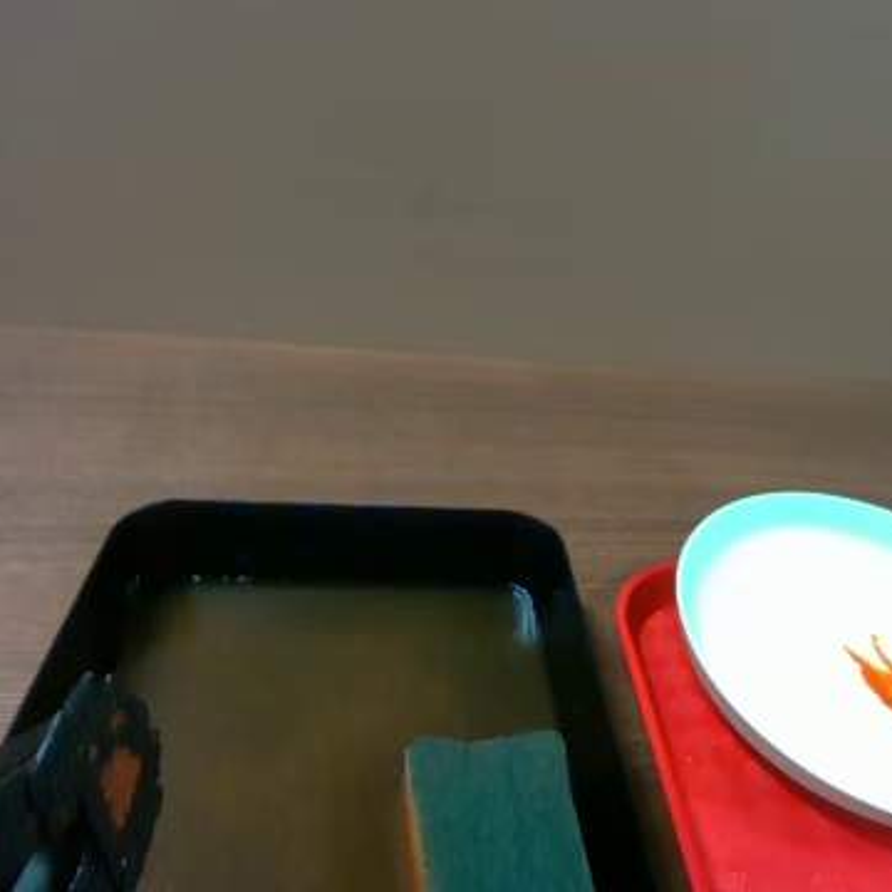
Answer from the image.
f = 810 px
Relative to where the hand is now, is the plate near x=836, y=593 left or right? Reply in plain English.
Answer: Relative to the gripper, the plate near x=836, y=593 is on the right.
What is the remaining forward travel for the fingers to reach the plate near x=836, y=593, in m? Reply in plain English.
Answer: Along the gripper's pointing direction, the plate near x=836, y=593 lies ahead of the fingertips by 0.245 metres.
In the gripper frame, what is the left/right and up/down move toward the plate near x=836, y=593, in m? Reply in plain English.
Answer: The sideways and vertical offset from the gripper's axis to the plate near x=836, y=593 is 0.135 metres to the right and 0.160 metres down.
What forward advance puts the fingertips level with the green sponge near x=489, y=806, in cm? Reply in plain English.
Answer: Counting only the direction the gripper points, the green sponge near x=489, y=806 is ahead of the jaw tips by 10.3 centimetres.
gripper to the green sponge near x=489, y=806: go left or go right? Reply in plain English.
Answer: To center on the green sponge near x=489, y=806, the arm must translate left.
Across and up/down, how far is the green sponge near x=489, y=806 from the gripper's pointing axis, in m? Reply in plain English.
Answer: The alignment correction needed for the green sponge near x=489, y=806 in the tool frame is 0.019 metres to the left and 0.136 metres down.
